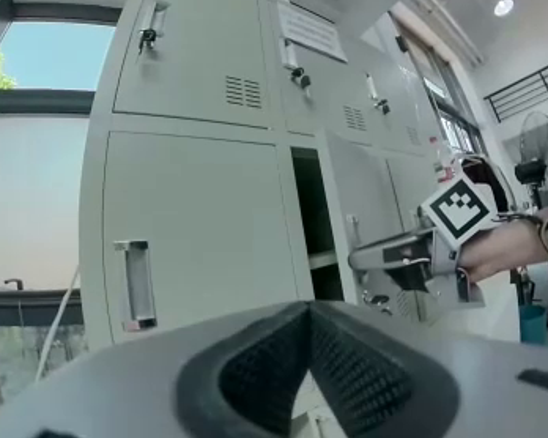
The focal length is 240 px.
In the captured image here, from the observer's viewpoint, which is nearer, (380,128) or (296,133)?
(296,133)

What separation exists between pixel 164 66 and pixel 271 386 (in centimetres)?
43.5

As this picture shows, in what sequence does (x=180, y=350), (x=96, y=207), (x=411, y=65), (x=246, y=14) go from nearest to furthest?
(x=180, y=350), (x=96, y=207), (x=246, y=14), (x=411, y=65)

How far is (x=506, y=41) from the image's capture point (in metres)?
3.135

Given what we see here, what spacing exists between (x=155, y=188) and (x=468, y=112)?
5972 mm

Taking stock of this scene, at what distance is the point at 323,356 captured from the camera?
0.326 feet

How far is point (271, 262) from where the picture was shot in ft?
1.182

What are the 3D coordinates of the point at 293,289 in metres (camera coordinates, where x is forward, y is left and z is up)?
(0.367, -0.029, -0.110)

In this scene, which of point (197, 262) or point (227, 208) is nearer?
point (197, 262)

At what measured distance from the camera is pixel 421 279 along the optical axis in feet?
0.964

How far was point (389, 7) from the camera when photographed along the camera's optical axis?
3.693 feet

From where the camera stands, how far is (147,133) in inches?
12.12

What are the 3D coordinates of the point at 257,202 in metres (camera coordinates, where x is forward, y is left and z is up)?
(0.368, 0.026, 0.025)

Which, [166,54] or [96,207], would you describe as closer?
[96,207]

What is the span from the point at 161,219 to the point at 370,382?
0.295m

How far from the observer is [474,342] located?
63mm

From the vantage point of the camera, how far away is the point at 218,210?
1.109 feet

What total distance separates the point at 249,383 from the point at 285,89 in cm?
48.6

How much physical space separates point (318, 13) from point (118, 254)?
1.839 metres

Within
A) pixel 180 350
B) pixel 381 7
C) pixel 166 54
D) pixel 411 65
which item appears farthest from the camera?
pixel 411 65

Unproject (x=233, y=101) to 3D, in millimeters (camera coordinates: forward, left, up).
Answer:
(380, 74, 201)

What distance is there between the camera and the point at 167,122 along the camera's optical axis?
32.3 cm

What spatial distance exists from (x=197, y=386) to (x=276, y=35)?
0.618 m
